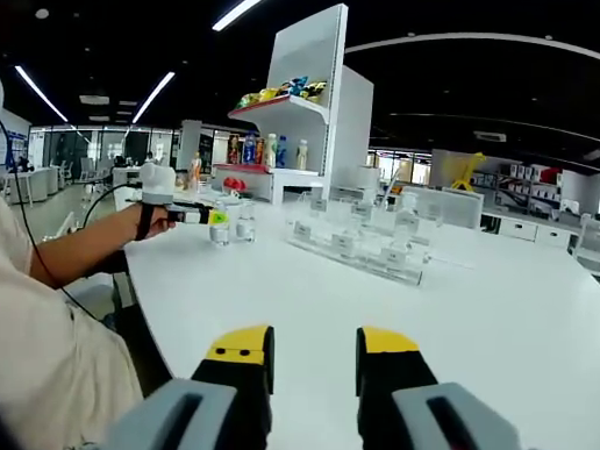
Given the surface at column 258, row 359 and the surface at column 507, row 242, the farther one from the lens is the surface at column 507, row 242.
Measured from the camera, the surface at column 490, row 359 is 184 millimeters away.
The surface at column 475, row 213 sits 978 millimeters from the camera.
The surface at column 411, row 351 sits 81 millimeters from the camera.
